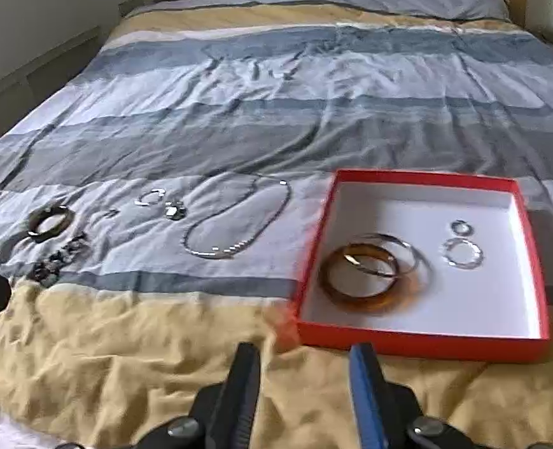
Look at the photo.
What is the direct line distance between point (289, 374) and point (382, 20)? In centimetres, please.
About 132.7 cm

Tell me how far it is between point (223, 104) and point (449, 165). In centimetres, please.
About 45.1 cm

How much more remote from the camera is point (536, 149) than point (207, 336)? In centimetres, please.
About 15.2 cm

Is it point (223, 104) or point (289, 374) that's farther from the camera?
Point (223, 104)

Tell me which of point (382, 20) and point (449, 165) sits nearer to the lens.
Point (449, 165)

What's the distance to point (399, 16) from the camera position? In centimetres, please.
About 126.8 cm

